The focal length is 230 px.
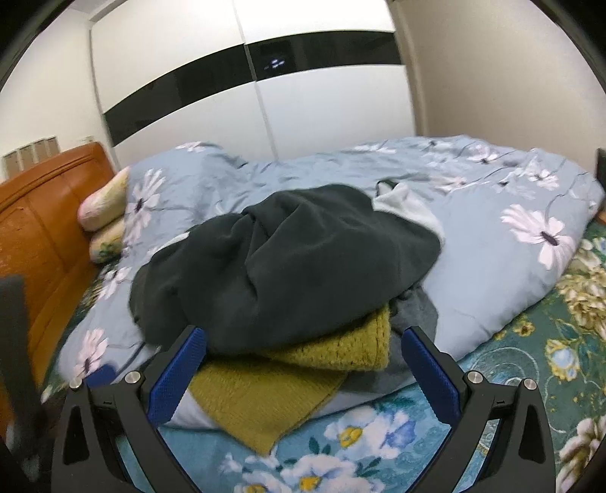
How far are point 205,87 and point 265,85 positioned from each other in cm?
37.6

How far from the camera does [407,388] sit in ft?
0.747

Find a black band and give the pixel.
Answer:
[325,52]

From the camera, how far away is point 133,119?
3.342 ft

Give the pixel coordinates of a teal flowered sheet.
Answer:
(511, 360)

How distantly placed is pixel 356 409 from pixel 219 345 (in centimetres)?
17.5

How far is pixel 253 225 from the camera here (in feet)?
0.939

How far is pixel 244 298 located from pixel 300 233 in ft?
0.285

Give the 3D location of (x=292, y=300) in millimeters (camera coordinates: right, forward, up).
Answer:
(-7, 198, -37)

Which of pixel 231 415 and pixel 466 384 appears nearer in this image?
pixel 466 384

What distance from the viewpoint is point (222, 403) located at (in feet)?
0.707

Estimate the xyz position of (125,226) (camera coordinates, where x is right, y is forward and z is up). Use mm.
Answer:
(-556, 582, 101)

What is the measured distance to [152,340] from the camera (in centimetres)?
22.7

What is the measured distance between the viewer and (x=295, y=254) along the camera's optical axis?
0.715 feet

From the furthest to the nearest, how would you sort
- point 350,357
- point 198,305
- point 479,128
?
point 479,128
point 198,305
point 350,357

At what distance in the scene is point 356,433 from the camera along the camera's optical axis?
0.204 metres

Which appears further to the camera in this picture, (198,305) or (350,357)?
(198,305)

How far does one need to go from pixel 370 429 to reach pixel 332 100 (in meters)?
1.584

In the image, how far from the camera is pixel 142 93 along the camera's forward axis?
0.938 metres
